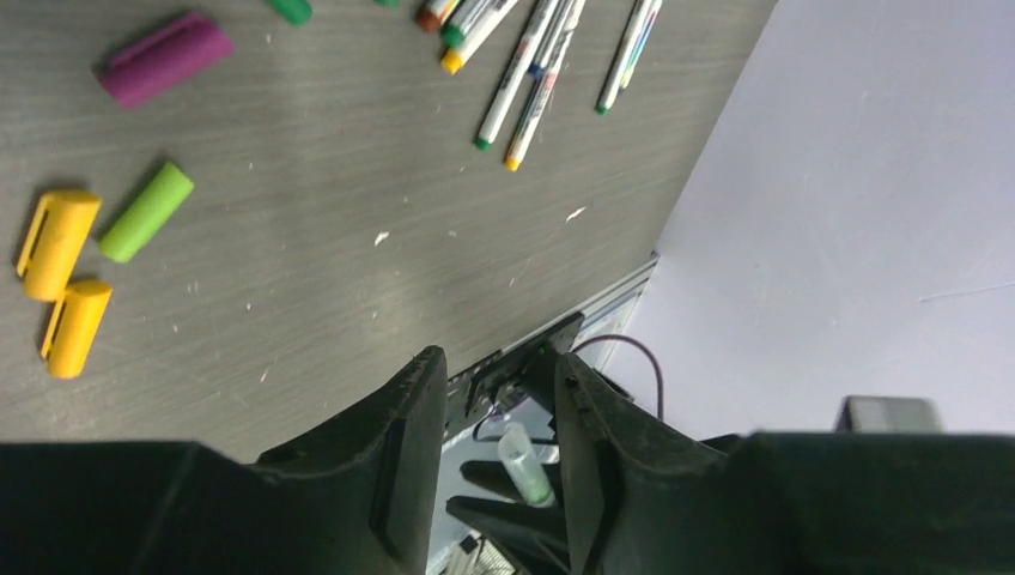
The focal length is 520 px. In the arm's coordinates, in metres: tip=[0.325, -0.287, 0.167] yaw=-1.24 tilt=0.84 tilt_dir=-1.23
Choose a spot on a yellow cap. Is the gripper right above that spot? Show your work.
Yellow cap: pixel (79, 308)
Where the gripper would land: (236, 153)
Error right in the image ≈ -0.078 m
Error up in the image ≈ -0.025 m
Image right, in the arm's axes = (cos(yaw), sin(yaw)) = (cos(-1.24), sin(-1.24)) = (0.325, -0.946)
Image up, in the arm's axes = (-sin(yaw), cos(yaw)) = (0.946, 0.325)
Move = error right × image right + error up × image up = -0.078 × (0.325, -0.946) + (-0.025) × (0.946, 0.325) = (-0.049, 0.066) m
New position = tip + move = (0.325, -0.287) + (-0.049, 0.066) = (0.276, -0.221) m
Length of the move = √((-0.049)² + 0.066²) = 0.082 m
Lined up (within 0.02 m)? 0.082 ≥ 0.02, so no
